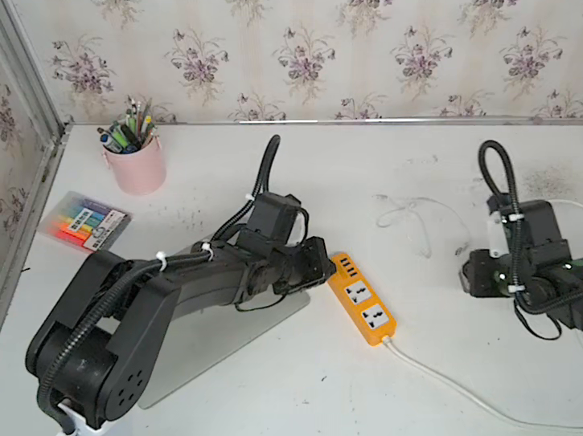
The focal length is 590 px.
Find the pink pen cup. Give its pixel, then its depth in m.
(142, 172), 1.043 m
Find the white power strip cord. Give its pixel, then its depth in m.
(394, 369), 0.897 m
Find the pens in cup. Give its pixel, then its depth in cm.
(137, 129), 104.9 cm
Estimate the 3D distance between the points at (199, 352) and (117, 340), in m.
0.42
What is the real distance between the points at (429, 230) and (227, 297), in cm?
48.6
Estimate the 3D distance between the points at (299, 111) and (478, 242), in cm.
45.6
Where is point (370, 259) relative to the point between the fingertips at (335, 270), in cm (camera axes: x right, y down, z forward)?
5.9, -1.2, 3.8
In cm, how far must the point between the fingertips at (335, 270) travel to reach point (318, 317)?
8.0
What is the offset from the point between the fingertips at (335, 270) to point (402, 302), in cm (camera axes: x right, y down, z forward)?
10.8, 5.1, -0.4
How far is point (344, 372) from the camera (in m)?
0.89
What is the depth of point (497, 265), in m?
0.79
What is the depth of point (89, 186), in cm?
110.6
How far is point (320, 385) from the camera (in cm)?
87.8
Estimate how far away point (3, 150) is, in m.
1.08
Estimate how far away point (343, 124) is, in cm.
125.1
